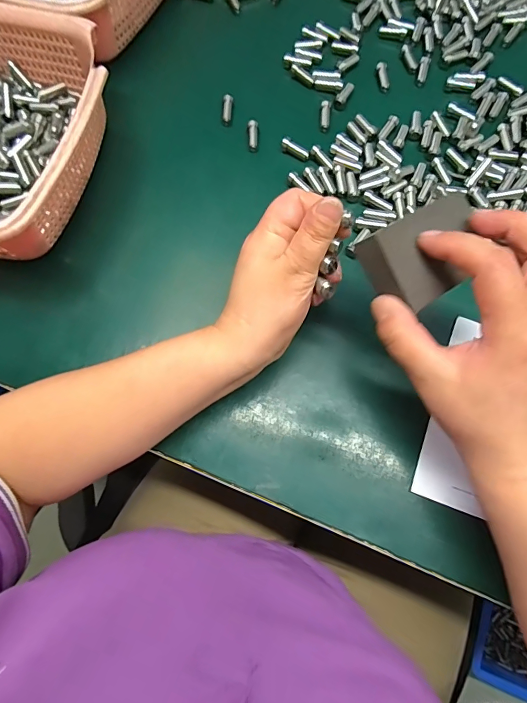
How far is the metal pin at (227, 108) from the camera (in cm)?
38.7
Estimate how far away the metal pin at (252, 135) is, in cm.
38.1
